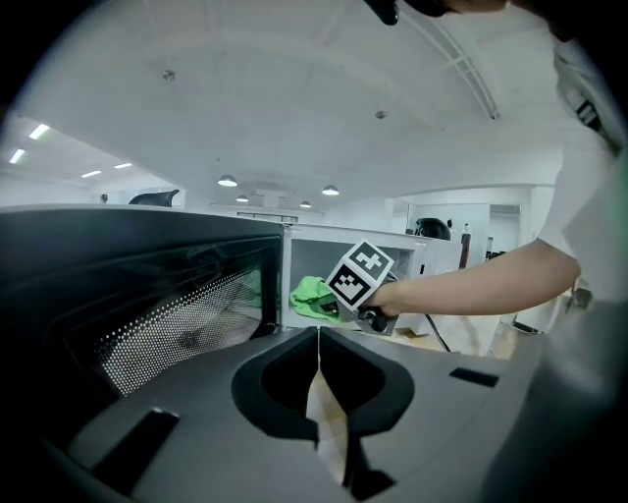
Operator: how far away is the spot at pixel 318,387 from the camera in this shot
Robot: 18.9 cm, roughly.
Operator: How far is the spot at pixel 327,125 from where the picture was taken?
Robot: I'd say 248.3 cm.
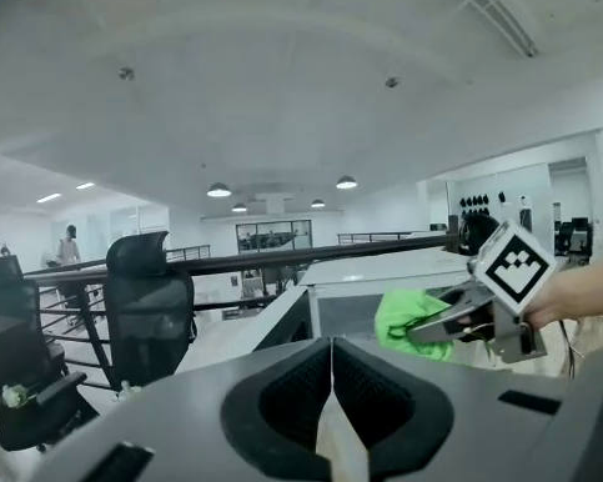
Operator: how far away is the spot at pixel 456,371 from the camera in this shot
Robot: 4.9 cm, roughly.
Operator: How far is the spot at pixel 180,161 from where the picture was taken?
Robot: I'd say 354.3 cm.
